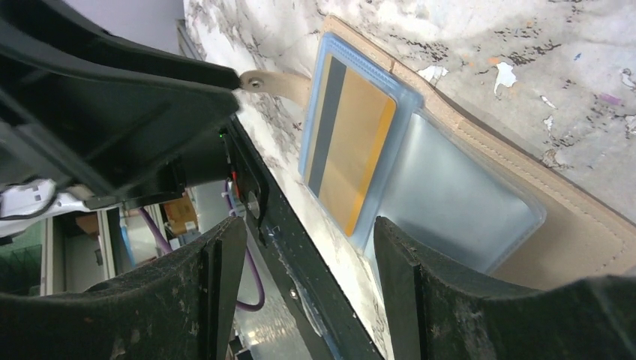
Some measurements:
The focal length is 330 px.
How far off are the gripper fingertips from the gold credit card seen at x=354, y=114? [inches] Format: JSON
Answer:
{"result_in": 2.2}
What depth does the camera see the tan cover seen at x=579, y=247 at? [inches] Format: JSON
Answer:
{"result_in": 3.6}
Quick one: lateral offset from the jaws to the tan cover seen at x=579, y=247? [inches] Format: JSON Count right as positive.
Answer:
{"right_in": 3.1}
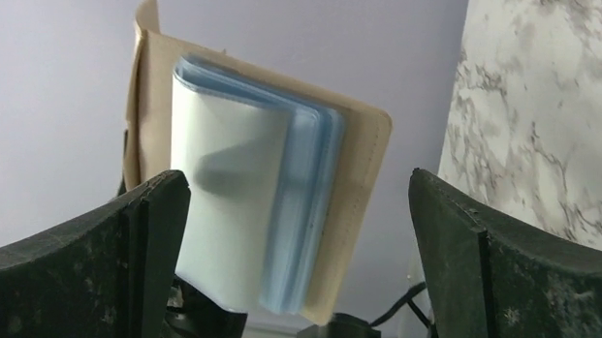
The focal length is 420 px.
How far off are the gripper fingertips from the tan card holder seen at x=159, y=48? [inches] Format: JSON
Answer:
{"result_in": 3.0}
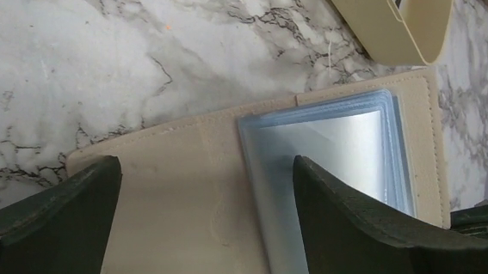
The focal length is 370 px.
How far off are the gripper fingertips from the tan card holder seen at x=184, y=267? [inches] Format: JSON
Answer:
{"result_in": 1.9}
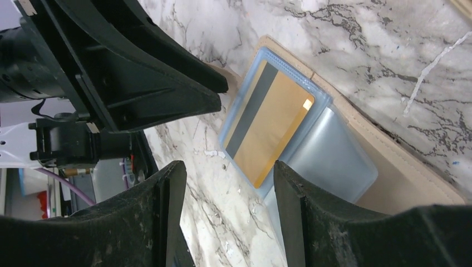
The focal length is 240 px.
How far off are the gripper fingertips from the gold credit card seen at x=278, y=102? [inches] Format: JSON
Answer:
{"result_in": 2.3}
